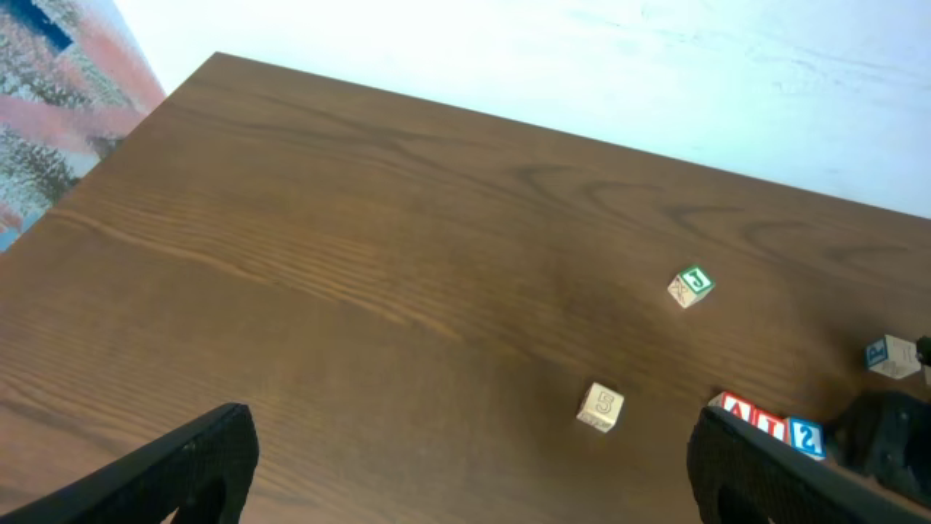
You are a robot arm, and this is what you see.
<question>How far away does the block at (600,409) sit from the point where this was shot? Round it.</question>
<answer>17 inches.</answer>
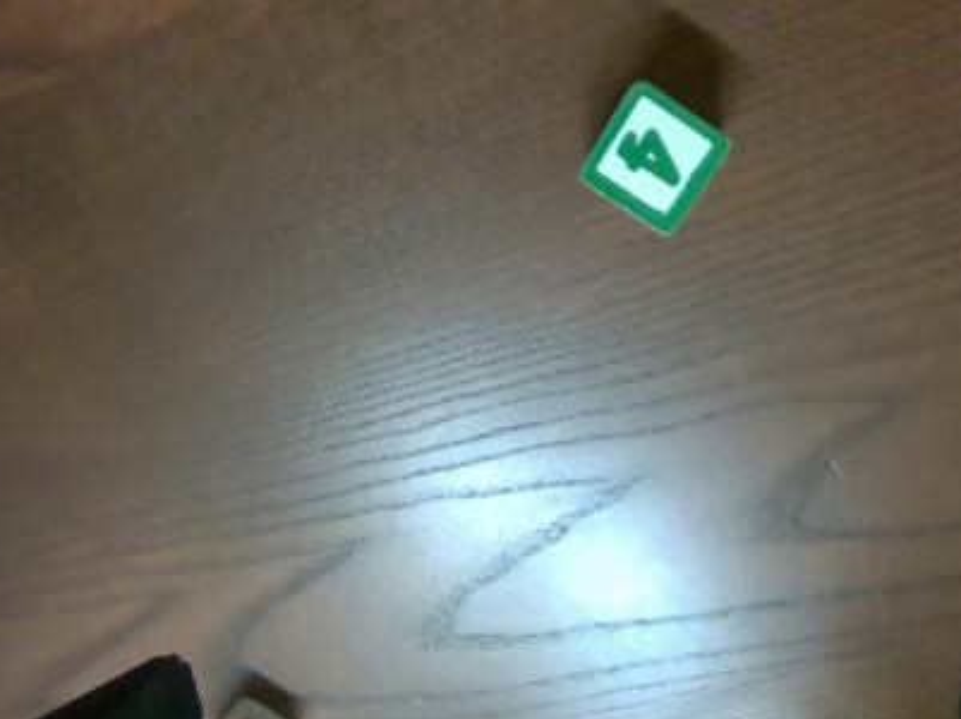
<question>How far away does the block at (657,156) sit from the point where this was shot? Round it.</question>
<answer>8 inches.</answer>
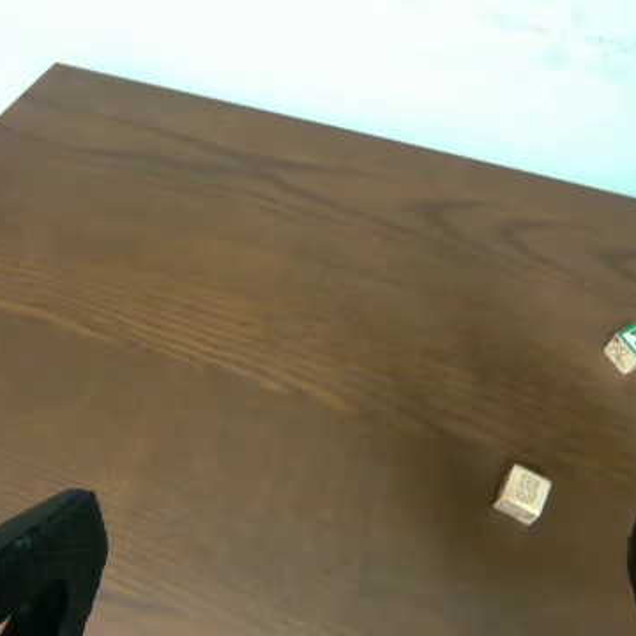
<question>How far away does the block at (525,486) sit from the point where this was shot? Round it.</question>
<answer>17 inches.</answer>
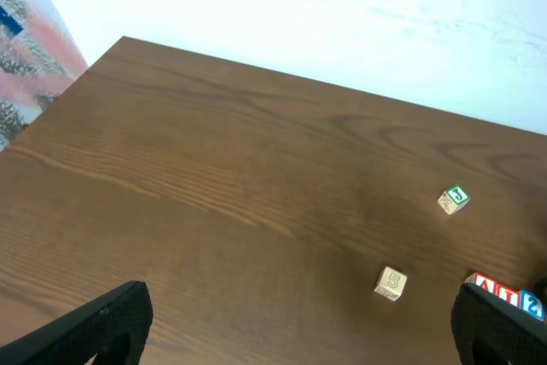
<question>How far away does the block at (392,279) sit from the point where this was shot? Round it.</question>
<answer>17 inches.</answer>
